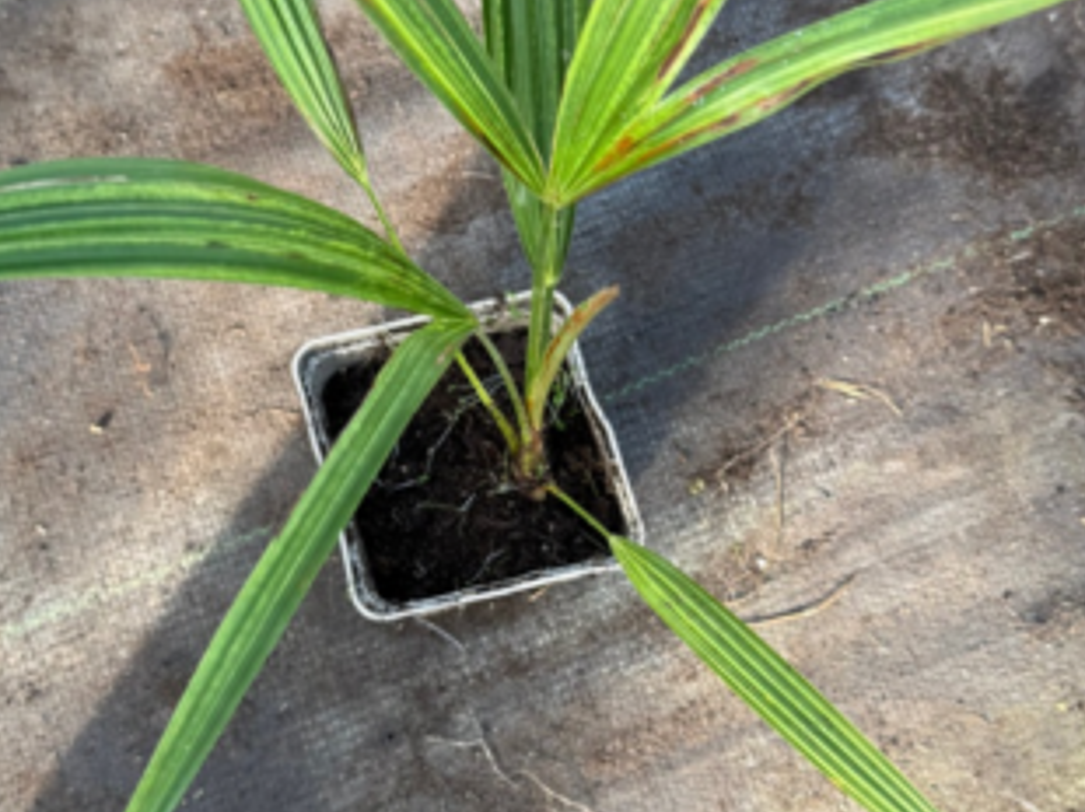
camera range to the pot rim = 52 cm.
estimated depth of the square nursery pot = 53 cm.
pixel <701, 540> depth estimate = 58 cm.
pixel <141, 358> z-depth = 60 cm.
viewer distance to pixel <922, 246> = 60 cm.
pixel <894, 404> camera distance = 59 cm.
